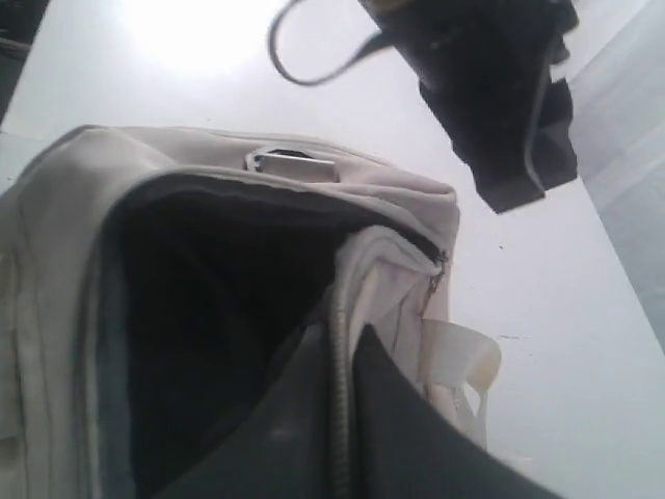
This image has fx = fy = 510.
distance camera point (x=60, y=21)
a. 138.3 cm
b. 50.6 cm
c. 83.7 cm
b
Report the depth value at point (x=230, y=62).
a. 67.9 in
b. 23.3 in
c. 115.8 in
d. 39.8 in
b
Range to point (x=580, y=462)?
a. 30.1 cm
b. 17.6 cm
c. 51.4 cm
c
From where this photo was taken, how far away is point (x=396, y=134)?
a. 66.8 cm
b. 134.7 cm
a
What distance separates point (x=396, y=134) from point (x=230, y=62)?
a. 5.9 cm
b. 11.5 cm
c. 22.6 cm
c
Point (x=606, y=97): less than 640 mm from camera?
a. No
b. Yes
a
